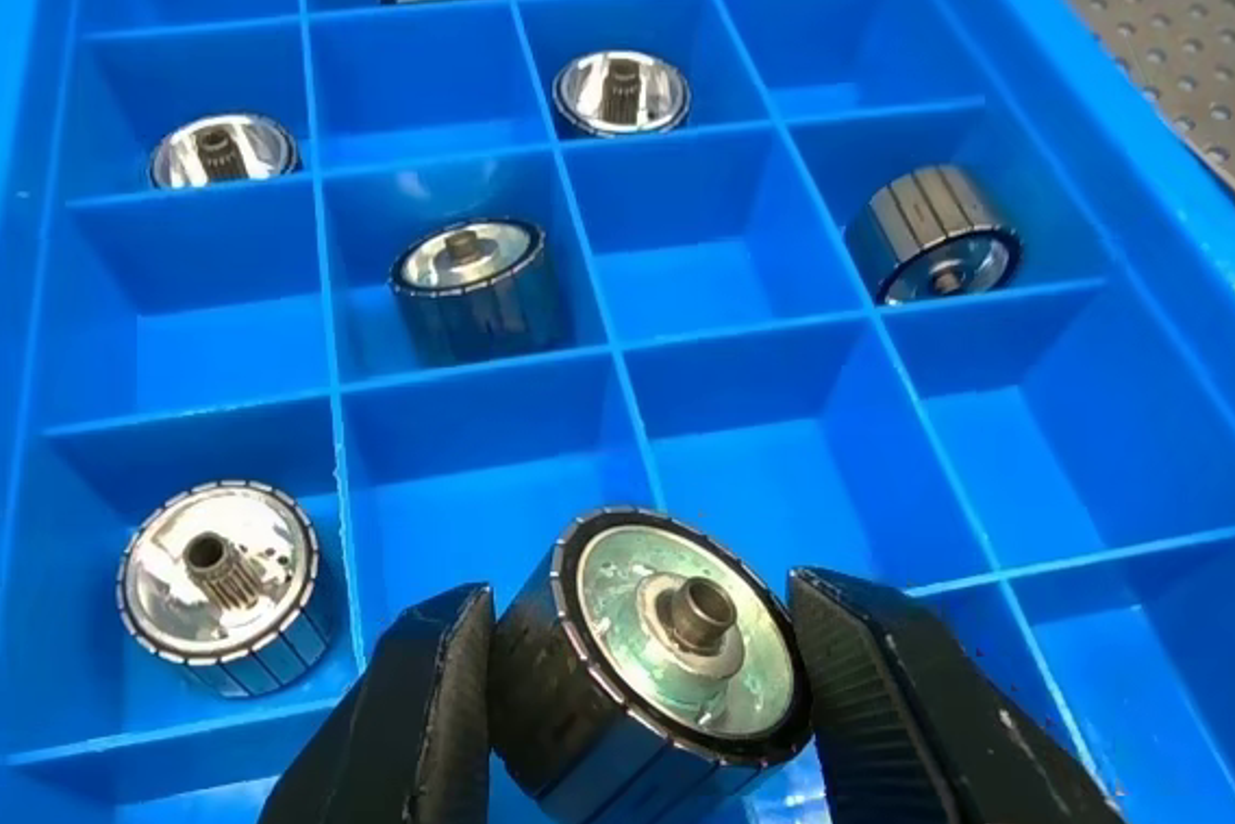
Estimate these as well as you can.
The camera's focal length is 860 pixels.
1. How wide does the roller measure?
[A] 1.4 centimetres
[B] 3.0 centimetres
[C] 6.6 centimetres
[D] 14.4 centimetres
[B] 3.0 centimetres
2. What depth would a depth sensor at the camera report for the roller?
[A] 6.2 centimetres
[B] 4.2 centimetres
[C] 9.0 centimetres
[D] 13.3 centimetres
[D] 13.3 centimetres
